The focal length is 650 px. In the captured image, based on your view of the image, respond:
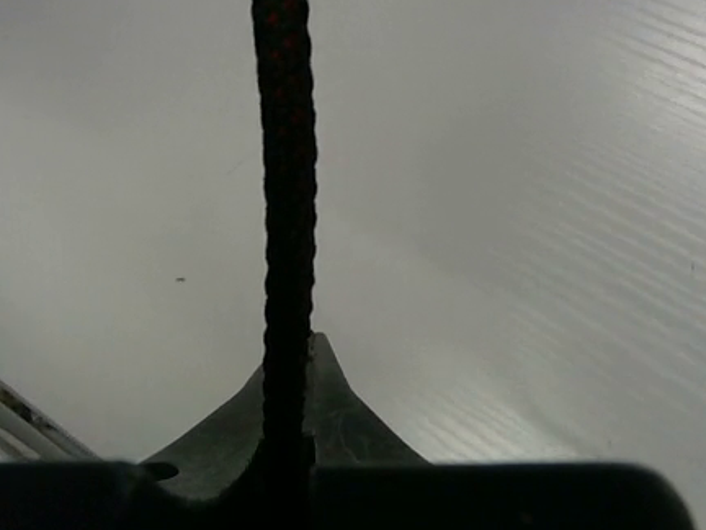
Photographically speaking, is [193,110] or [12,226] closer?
[193,110]

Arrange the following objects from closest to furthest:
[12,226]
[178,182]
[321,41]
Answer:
[321,41] < [178,182] < [12,226]

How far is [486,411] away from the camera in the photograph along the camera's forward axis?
24.6cm

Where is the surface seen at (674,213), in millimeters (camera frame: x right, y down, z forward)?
(109, -17, 222)

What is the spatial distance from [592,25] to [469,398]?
140 millimetres

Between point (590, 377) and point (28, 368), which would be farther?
point (28, 368)

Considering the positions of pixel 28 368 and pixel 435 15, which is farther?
pixel 28 368

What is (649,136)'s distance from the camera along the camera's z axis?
222 millimetres

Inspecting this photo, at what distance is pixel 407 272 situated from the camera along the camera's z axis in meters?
0.249

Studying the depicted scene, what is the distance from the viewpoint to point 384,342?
254mm

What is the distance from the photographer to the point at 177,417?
28.4 cm

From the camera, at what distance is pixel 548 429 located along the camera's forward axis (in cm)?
24.0

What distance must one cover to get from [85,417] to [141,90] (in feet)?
0.500

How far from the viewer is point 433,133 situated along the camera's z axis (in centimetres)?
24.2

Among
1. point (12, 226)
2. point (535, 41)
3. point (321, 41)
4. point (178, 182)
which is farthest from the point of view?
point (12, 226)

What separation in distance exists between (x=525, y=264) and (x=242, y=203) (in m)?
0.115

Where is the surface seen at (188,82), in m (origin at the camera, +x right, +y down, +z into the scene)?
(-0.069, -0.076, 0.268)

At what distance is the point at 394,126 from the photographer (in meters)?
0.246

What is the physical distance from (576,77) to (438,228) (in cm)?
7.1

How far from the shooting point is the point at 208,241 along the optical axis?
0.272 meters

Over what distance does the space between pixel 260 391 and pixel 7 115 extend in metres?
0.257

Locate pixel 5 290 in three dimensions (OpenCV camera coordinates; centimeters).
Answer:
(-16.8, 1.2, 30.4)

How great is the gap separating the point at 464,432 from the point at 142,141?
7.09 inches
